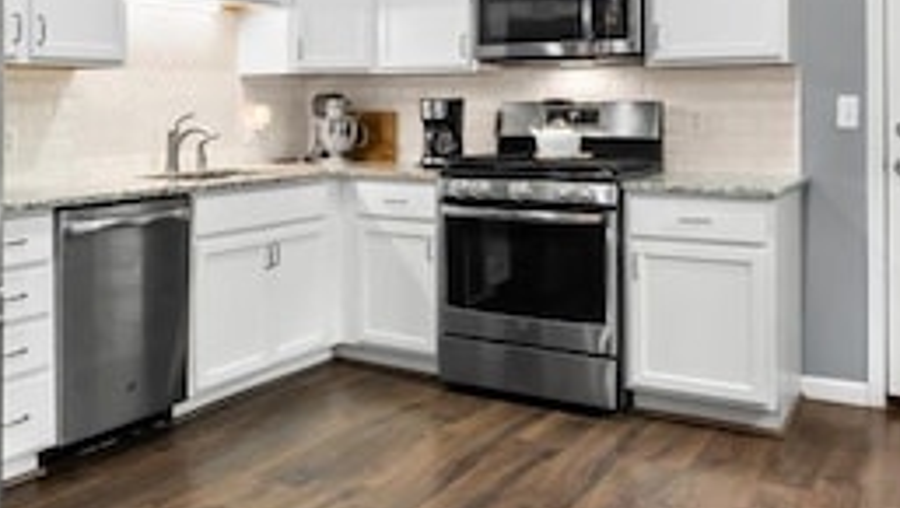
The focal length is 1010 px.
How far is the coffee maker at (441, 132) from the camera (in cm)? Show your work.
Edge pixels: (440, 96), (440, 168)
True span ≈ 35.9 cm
Span in the image = 168 - 96 = 72 px
Depth = focal length * true span / span in the image = 1010 * 35.9 / 72 = 503.6 cm
